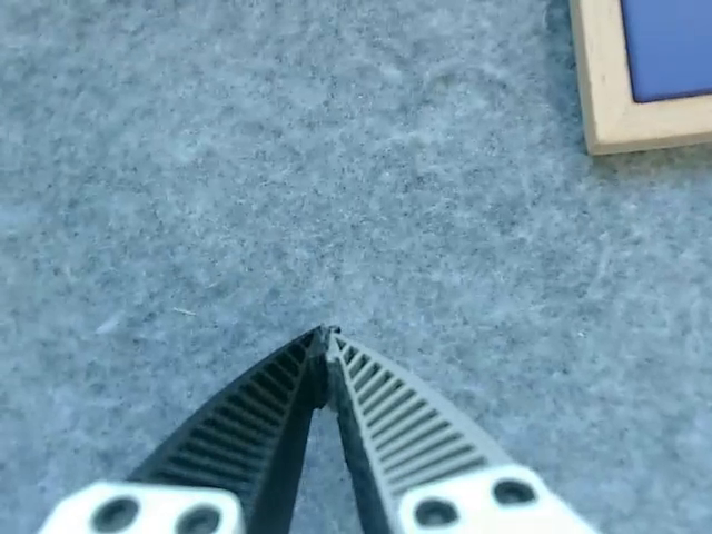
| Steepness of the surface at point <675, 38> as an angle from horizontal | 2 degrees |
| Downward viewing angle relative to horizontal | 79 degrees |
